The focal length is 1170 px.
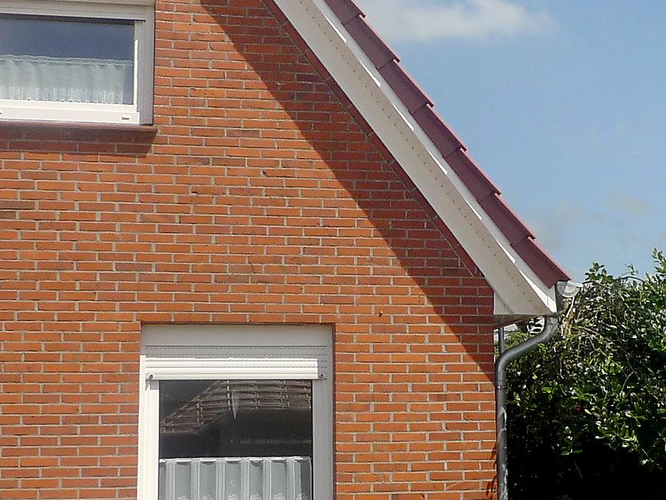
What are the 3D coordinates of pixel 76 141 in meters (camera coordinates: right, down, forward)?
(-1.84, -0.79, 8.68)

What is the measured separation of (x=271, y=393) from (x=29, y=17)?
10.9ft

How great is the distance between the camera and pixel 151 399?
862 centimetres

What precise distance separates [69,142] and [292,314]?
2019 mm

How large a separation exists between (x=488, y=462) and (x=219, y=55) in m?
3.67

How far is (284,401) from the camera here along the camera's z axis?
8760 millimetres

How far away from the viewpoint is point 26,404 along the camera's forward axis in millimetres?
8398

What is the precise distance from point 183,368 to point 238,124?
72.7 inches

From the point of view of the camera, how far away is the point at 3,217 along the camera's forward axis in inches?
337

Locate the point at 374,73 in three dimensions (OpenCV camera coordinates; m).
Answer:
(0.32, -1.33, 8.82)

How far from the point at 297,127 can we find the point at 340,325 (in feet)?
5.02

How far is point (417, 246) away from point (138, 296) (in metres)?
2.08

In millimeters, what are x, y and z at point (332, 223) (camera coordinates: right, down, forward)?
(5, -199, 8830)

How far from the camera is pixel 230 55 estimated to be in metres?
8.93

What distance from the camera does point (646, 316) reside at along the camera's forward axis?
1020 cm

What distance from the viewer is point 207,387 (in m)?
8.72

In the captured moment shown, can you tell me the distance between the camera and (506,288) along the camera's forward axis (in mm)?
8903

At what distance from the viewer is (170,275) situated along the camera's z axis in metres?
8.63
